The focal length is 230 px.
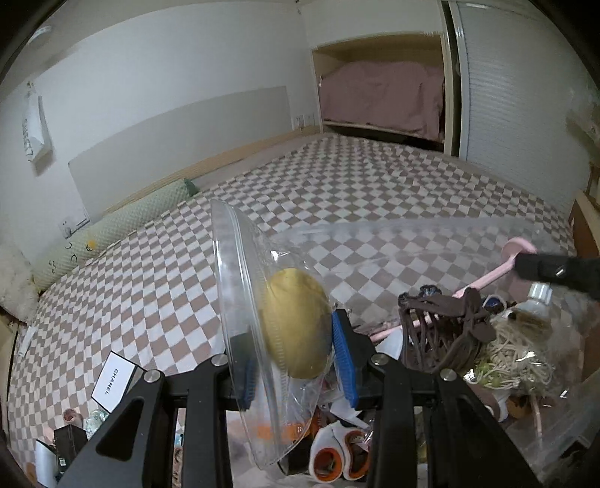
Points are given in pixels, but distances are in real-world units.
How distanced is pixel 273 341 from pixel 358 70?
4.571ft

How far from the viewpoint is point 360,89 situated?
3.124 feet

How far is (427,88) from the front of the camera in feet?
2.21

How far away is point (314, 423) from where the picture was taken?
159 millimetres

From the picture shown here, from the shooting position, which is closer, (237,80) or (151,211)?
(151,211)

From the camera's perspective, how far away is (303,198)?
71.9 centimetres

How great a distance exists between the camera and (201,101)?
820mm

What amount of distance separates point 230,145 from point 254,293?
1.16 meters

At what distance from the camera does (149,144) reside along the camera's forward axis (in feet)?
2.53

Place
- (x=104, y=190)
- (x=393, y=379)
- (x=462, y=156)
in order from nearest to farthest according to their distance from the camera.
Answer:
(x=393, y=379) < (x=104, y=190) < (x=462, y=156)

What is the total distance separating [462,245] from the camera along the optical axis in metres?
0.45

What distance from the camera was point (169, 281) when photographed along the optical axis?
51.3cm

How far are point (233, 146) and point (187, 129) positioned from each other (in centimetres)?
26.1

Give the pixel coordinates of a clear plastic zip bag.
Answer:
[293, 330]

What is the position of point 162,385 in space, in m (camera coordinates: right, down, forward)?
(-0.047, 0.045, 0.061)

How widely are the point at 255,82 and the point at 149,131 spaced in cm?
58.5

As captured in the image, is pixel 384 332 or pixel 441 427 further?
pixel 384 332

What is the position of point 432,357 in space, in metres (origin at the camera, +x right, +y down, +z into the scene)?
(0.088, 0.064, 0.120)

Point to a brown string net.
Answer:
(439, 330)
